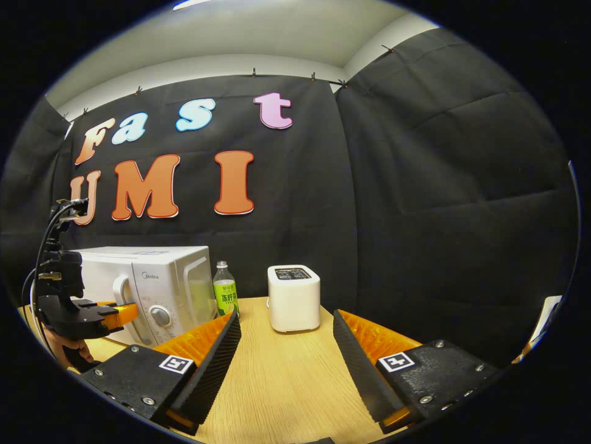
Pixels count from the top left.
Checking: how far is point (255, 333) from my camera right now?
0.411m
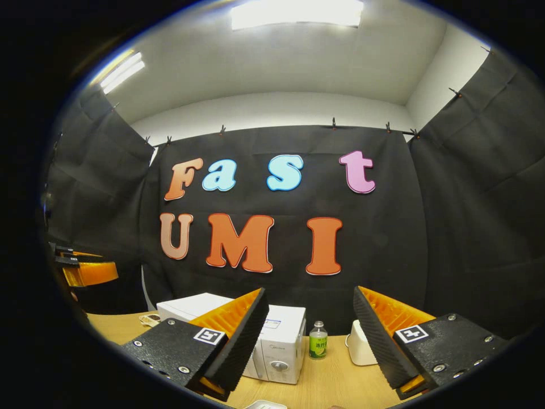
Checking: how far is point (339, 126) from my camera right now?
1.003m
